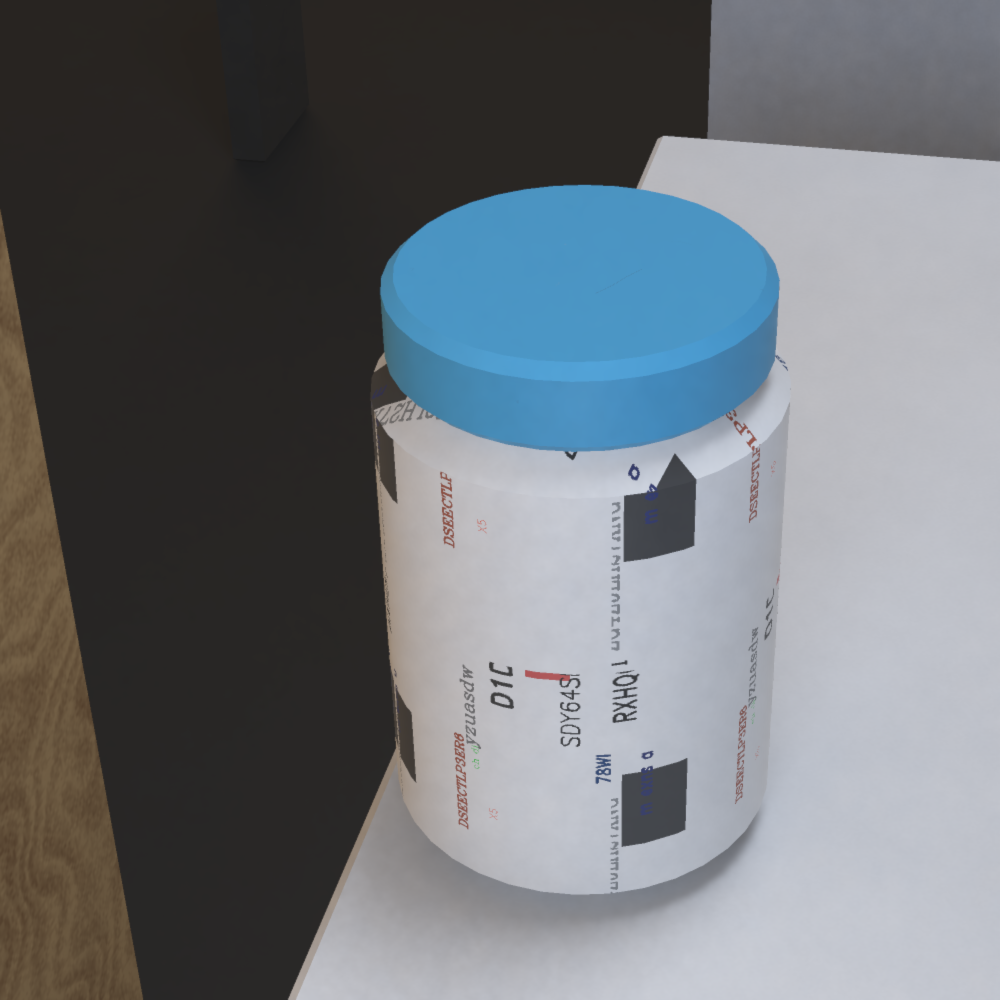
Prompt: How long would the jar be if I held it up to a ruler? Report lengths in cm. No need to be exact.
Response: ~12 cm

Prompt: I'm about to grab the jar. How wide is it? Report lengths in cm. No need to be exact.
Response: ~6 cm

Prompt: What's the depth of the jar in this frame? Report lengths in cm. No need to be exact.
Response: ~30 cm

